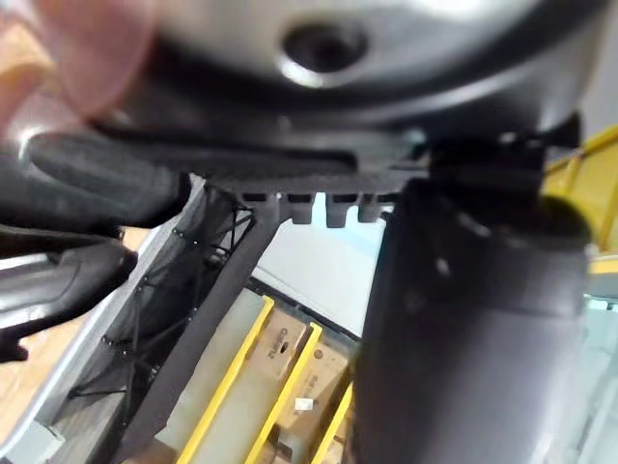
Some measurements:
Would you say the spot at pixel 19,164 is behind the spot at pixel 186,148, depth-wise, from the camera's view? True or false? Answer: true
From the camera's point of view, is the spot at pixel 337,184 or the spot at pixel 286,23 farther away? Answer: the spot at pixel 337,184
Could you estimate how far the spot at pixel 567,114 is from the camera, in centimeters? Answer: 4.8 cm
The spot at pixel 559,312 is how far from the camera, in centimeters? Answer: 4.4 cm
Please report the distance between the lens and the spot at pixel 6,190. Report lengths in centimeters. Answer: 25.9 cm
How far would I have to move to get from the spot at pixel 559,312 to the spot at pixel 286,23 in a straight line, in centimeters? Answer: 5.7 cm
